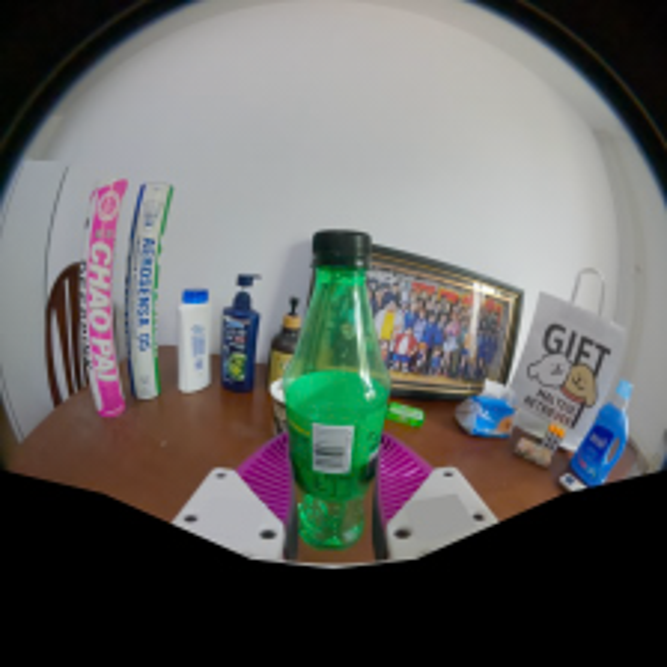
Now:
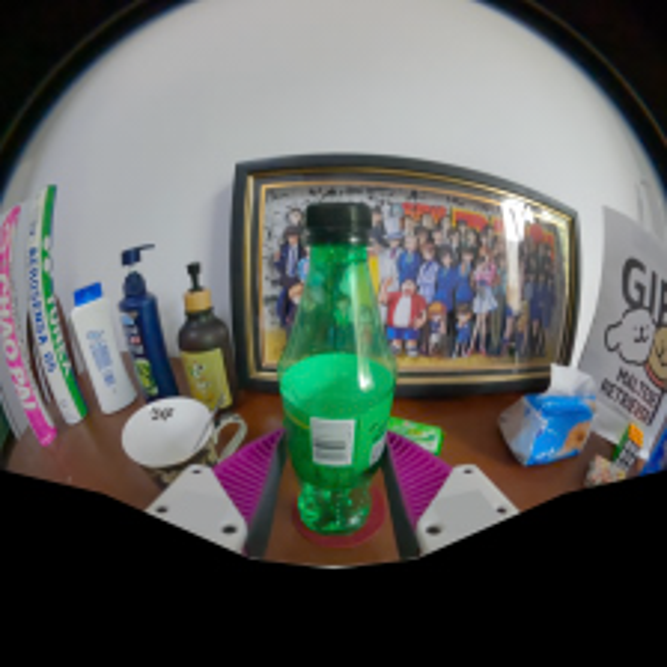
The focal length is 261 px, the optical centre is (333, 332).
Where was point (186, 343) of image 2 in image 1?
[279, 347]
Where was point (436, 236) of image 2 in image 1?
[427, 304]
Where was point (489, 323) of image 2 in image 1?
[452, 357]
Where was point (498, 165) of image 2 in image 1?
[475, 257]
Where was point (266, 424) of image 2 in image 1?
hidden
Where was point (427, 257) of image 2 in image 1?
[421, 316]
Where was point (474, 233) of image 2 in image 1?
[450, 304]
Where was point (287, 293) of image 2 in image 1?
hidden
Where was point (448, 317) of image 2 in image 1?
[428, 351]
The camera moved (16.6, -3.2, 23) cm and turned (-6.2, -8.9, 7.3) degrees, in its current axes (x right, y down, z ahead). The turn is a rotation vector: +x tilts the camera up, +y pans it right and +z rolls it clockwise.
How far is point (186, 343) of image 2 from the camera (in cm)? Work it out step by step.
Match in image 1: (279, 347)
Lens distortion: too large to triangulate
Depth ≈ 29.2 cm
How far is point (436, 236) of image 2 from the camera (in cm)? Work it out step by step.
Match in image 1: (427, 304)
Lens distortion: too large to triangulate
Depth ≈ 33.7 cm
